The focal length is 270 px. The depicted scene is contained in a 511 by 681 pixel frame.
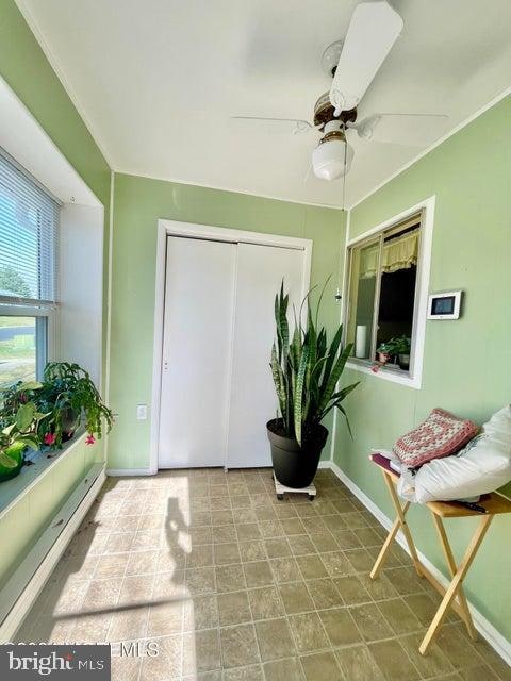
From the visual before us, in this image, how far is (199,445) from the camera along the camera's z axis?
8.16 feet

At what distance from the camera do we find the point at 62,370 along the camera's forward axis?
172cm

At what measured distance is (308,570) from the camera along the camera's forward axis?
151 centimetres

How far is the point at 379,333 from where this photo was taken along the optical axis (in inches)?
85.0

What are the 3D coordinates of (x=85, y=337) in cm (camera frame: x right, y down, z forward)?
(-124, -2, 198)

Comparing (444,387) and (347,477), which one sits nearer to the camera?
(444,387)

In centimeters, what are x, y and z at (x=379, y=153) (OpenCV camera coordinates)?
(81, -122, 176)

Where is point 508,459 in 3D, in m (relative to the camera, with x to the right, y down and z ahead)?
(0.91, 0.43, 0.97)

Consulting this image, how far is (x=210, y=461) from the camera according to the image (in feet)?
8.25

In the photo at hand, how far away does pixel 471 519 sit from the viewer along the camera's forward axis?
134cm

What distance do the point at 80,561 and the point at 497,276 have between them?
8.54 feet

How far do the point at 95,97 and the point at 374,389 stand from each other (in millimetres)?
2524

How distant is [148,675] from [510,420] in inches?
68.0

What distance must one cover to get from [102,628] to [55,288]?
1.90m

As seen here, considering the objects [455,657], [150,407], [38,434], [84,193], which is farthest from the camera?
[150,407]

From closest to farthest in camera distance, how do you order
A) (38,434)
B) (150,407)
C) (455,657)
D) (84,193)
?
1. (455,657)
2. (38,434)
3. (84,193)
4. (150,407)

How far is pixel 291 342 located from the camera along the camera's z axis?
7.42 ft

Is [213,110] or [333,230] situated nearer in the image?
[213,110]

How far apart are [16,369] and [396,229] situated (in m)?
2.66

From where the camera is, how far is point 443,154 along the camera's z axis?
158cm

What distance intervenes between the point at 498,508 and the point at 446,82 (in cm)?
186

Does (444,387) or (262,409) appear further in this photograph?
(262,409)

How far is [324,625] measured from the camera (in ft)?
4.07
